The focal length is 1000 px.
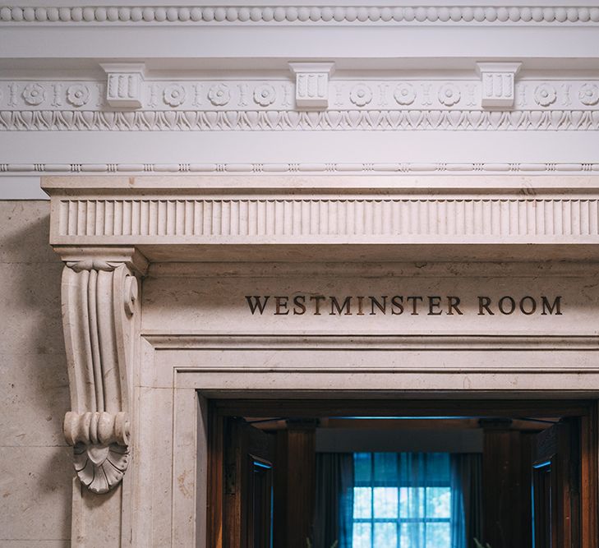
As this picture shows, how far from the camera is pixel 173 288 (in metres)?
4.69

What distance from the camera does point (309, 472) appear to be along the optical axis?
8.73m

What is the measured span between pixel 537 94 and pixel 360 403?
1.72 meters

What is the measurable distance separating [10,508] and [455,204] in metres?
2.42

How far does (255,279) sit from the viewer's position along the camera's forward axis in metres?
4.70

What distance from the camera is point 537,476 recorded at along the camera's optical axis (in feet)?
19.4

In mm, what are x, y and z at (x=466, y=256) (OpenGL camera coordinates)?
(765, 79, -4574)

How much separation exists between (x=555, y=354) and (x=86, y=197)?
2.24 metres

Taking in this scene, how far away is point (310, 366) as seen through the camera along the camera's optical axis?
15.2ft

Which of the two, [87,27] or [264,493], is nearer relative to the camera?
[87,27]

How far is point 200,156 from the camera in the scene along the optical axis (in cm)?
476

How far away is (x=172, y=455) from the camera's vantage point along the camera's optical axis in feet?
15.1

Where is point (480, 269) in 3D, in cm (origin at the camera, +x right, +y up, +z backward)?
(84, 2, -466)

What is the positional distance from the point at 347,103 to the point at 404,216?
75 cm

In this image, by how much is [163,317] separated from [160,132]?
895 millimetres

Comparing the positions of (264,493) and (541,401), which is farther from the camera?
(264,493)

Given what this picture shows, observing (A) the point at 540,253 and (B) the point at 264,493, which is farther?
(B) the point at 264,493

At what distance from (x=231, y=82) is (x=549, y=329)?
191 centimetres

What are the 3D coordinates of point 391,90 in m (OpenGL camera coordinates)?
(0.44, 0.88, -4.79)

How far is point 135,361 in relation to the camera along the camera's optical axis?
4.56m

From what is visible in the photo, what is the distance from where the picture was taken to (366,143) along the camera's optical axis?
474cm
